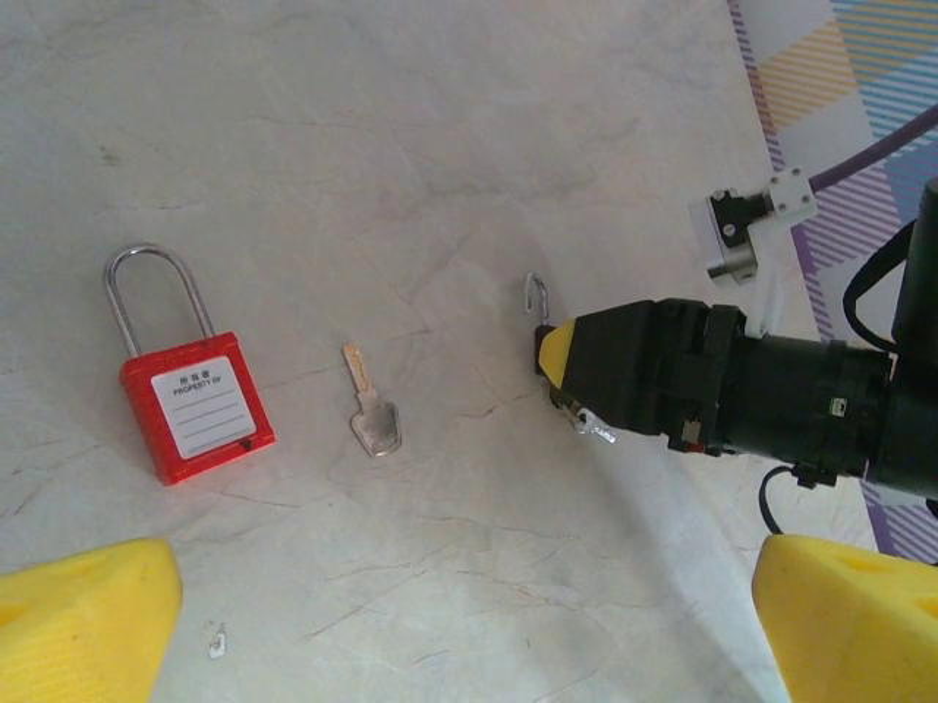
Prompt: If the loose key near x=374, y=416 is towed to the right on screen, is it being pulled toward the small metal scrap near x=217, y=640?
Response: no

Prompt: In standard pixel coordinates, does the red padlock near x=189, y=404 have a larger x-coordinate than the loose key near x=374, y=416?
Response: no

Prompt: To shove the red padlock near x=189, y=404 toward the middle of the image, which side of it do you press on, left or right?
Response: left

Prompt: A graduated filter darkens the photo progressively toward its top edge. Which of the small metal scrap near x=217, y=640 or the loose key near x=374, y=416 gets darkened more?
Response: the loose key

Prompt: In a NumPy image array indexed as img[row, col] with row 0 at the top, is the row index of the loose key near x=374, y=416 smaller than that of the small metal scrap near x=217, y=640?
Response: yes

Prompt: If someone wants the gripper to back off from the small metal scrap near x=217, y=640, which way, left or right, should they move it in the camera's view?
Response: right

